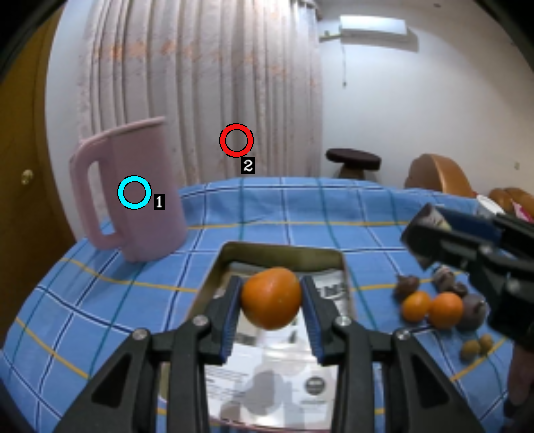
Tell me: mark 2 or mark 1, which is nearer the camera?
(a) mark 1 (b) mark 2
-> a
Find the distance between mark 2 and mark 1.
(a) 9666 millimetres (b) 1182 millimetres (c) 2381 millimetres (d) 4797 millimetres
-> b
